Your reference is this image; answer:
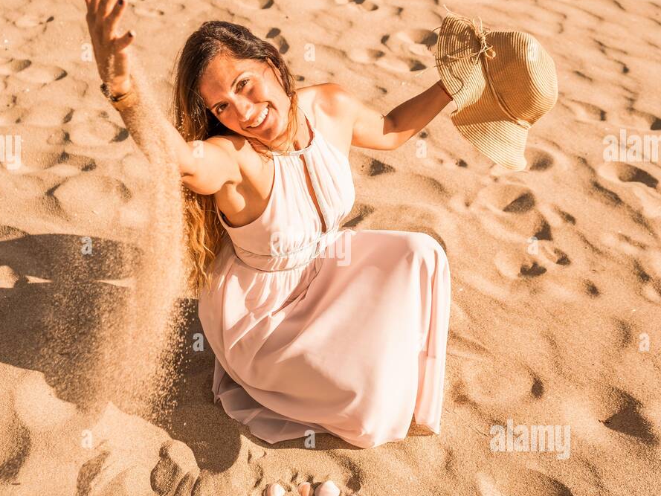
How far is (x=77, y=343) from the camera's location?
2.62m

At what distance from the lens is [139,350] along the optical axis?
2.52 meters

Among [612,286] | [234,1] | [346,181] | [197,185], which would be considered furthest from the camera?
[234,1]

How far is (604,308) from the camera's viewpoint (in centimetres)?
290

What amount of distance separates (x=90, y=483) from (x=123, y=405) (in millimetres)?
325

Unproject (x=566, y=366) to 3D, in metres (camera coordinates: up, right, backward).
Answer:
(-0.45, 0.90, -2.65)

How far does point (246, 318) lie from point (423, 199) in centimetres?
144

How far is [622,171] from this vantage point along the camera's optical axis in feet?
12.2

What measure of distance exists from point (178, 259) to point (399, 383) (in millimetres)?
840

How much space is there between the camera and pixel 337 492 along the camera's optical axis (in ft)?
7.10

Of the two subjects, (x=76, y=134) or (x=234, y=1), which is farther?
(x=234, y=1)

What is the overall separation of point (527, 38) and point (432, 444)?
142cm

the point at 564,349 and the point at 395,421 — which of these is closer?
the point at 395,421

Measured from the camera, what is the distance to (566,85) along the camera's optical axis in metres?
4.39

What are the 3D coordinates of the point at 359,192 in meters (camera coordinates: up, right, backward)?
(0.28, 0.14, -3.50)

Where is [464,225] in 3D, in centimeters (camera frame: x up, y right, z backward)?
(10, 63, -330)

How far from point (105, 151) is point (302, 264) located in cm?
174

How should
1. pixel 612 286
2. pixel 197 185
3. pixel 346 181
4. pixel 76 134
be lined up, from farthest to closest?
1. pixel 76 134
2. pixel 612 286
3. pixel 346 181
4. pixel 197 185

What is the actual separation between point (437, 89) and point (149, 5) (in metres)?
3.21

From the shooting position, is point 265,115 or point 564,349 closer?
point 265,115

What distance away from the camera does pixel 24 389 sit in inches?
95.0

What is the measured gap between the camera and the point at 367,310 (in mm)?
2243

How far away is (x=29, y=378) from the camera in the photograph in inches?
96.7
